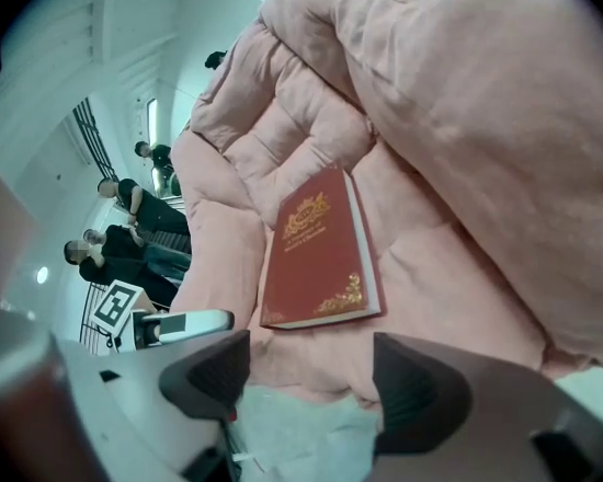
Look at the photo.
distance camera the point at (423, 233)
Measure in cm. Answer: It's roughly 14.2 cm from the lens.
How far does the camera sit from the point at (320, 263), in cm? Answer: Approximately 18.7 cm.
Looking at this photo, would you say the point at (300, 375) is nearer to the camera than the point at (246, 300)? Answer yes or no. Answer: Yes.
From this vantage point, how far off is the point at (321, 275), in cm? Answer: Estimated at 17.7 cm.
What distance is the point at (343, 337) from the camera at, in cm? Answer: The point at (343, 337) sits about 17.5 cm away.
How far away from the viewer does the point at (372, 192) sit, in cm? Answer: The point at (372, 192) sits about 22.5 cm away.
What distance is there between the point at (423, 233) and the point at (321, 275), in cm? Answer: roughly 11.6 cm
